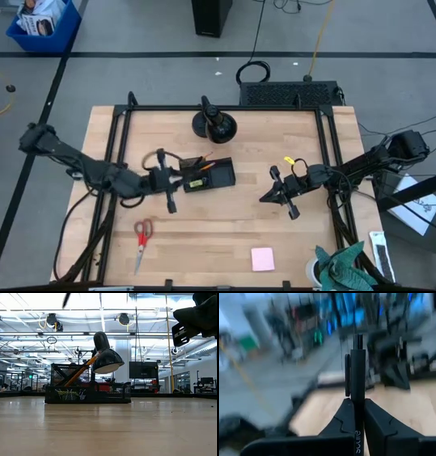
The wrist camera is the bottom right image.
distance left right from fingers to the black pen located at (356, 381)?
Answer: 3 millimeters left
